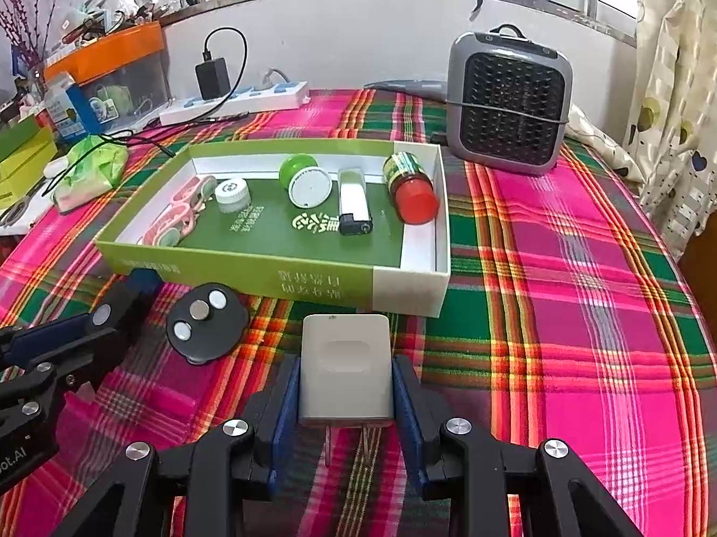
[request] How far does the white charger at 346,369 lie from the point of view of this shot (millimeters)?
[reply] 109 mm.
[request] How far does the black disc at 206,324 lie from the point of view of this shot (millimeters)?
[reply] 164 mm.
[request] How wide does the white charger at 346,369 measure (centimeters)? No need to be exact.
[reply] 3 cm.
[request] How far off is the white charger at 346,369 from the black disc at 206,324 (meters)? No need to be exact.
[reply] 0.09 m.
